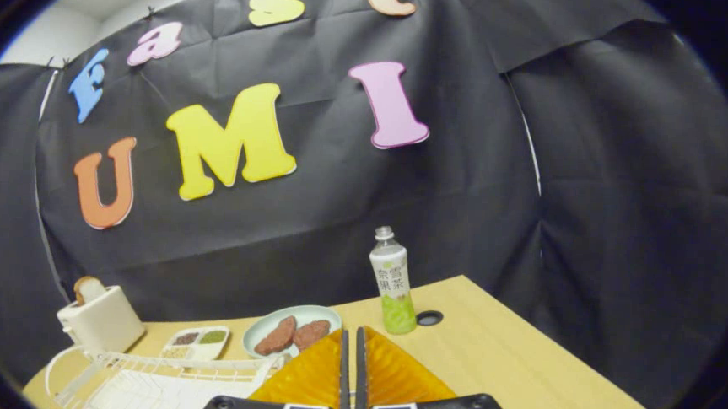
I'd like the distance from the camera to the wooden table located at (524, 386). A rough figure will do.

21 cm

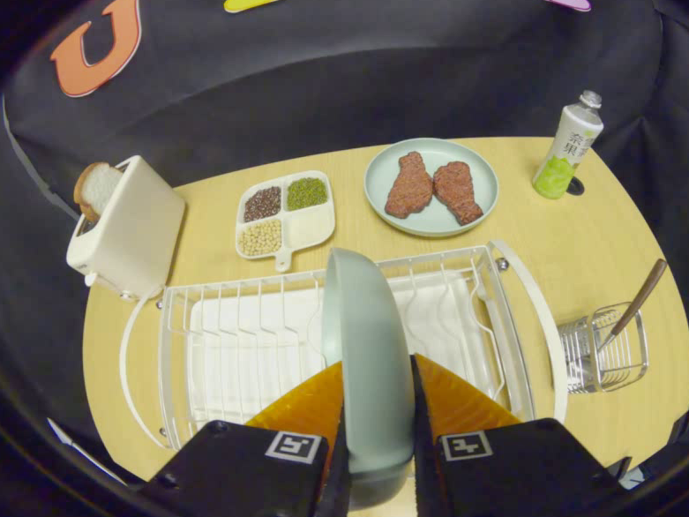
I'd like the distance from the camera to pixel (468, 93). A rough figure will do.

47 cm

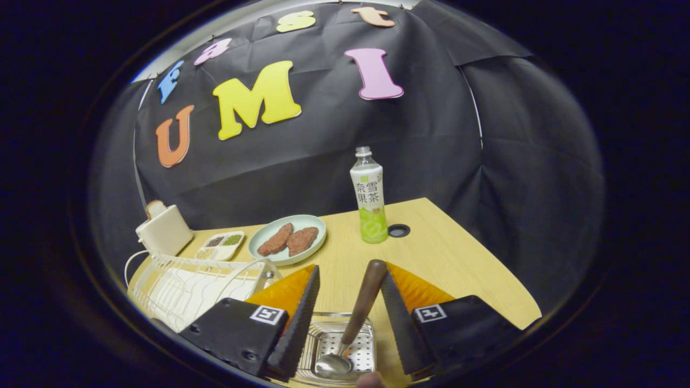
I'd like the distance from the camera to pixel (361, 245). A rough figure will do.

35 cm

